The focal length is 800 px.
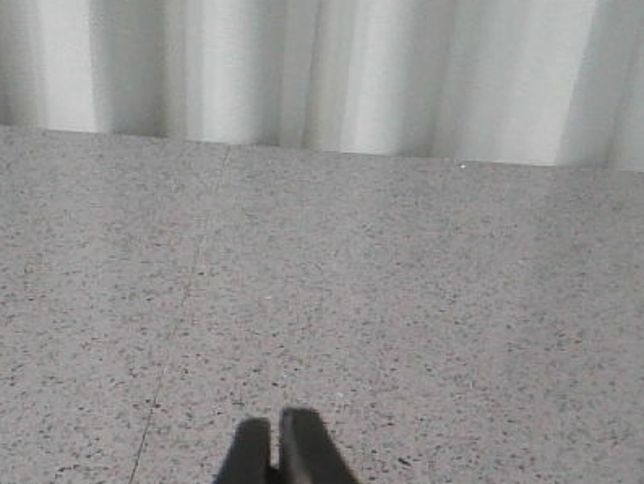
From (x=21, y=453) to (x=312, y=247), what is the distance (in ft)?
0.812

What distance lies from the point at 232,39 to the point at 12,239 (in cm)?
24.9

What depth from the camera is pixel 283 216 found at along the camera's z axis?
0.579 m

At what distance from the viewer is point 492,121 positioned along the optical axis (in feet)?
2.330

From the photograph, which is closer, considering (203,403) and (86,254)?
(203,403)

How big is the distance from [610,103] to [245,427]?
0.661 metres

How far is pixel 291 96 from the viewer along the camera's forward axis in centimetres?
69.8

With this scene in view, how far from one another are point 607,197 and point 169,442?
0.432 meters

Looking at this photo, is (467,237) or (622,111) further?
(622,111)

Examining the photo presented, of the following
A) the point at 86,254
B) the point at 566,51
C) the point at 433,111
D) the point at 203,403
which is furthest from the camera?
the point at 433,111

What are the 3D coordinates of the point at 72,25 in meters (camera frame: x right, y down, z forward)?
(-0.200, -0.174, 0.633)

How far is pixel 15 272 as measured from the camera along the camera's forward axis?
48.7cm

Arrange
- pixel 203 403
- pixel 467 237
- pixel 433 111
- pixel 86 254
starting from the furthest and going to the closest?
pixel 433 111 > pixel 467 237 > pixel 86 254 > pixel 203 403

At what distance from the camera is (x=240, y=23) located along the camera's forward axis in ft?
2.122

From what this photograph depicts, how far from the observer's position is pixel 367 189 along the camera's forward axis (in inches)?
24.88

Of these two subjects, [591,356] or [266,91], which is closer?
[591,356]

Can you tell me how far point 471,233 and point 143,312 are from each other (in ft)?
0.818

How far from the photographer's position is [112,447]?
36.6cm

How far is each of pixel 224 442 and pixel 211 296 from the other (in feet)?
0.411

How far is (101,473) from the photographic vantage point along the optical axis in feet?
1.158

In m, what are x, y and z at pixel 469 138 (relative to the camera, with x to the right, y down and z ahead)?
(0.131, -0.092, 0.726)

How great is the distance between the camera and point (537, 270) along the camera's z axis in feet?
1.795

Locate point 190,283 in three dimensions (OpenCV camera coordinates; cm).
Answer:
(-8.2, 2.6, 49.4)
